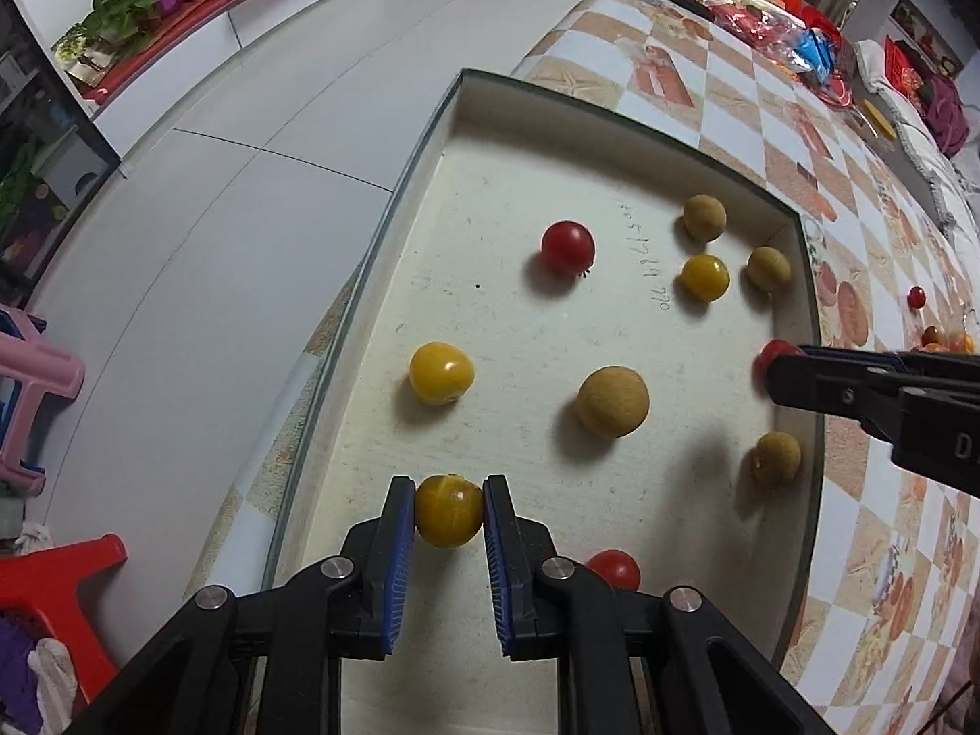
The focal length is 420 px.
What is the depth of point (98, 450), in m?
0.678
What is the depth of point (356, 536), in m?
0.094
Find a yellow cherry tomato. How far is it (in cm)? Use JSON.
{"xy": [450, 511], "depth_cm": 11.0}
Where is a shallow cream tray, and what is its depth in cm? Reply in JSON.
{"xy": [578, 109], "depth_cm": 17.0}
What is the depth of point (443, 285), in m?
0.168
